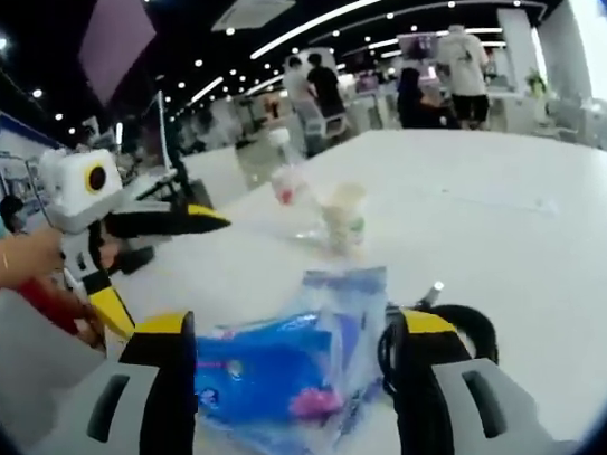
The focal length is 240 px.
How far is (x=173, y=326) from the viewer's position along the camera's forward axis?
0.286ft

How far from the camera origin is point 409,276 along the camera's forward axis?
0.833 ft

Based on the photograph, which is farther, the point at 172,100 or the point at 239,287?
the point at 172,100

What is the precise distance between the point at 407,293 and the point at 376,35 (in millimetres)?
5386

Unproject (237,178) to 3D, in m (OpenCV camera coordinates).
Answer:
(-0.601, -0.447, 2.072)

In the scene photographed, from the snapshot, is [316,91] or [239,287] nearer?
[239,287]

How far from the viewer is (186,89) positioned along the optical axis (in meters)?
3.923

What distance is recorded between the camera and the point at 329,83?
2.782m

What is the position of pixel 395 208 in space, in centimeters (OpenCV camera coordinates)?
(16.1, -3.1, 39.2)

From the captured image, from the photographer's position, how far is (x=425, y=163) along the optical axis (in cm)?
53.2

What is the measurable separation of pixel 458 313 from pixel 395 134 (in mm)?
882

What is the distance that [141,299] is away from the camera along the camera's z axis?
1.101ft

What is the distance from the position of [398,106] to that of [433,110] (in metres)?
0.397

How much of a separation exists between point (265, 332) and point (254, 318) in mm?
84

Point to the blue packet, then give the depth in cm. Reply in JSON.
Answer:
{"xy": [254, 378], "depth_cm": 15.8}

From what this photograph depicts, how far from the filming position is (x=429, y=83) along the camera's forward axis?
2285 millimetres

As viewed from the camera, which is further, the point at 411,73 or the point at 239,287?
the point at 411,73

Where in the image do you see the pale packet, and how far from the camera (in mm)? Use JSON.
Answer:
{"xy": [349, 305], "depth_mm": 233}

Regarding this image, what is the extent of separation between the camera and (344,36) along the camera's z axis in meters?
3.665
